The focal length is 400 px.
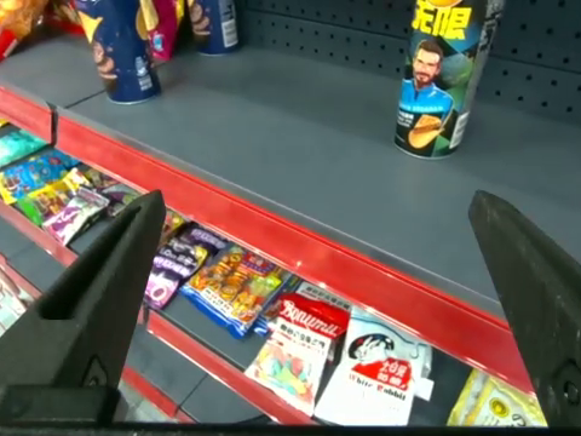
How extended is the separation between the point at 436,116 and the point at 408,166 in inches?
2.01

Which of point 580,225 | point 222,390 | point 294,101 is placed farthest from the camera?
point 222,390

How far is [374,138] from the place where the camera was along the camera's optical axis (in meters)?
0.419

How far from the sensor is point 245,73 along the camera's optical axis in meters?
0.545

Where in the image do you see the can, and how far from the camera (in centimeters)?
(439, 73), 33.2 centimeters

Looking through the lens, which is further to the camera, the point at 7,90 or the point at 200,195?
the point at 7,90

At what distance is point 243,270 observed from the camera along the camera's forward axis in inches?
30.48

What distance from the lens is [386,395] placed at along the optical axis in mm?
612

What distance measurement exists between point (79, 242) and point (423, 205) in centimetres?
80.2

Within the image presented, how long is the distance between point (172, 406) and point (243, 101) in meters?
0.861

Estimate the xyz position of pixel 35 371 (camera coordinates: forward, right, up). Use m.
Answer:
(0.068, -0.044, -0.026)

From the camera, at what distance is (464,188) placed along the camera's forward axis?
359mm

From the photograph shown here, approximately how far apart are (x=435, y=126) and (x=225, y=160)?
0.198 meters

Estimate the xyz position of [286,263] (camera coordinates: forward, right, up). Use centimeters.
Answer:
(33.7, -0.3, -3.8)

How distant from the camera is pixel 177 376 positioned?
3.527 feet

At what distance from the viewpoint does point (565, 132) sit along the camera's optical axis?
0.433m

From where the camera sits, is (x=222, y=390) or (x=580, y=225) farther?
(x=222, y=390)

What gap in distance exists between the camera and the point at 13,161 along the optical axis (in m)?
1.090
